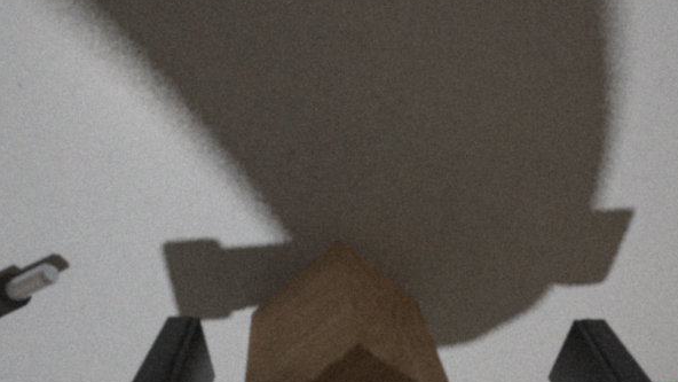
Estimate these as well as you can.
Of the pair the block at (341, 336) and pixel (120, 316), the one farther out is pixel (120, 316).
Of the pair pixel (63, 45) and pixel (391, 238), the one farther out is pixel (391, 238).
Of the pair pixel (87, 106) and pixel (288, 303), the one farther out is pixel (288, 303).
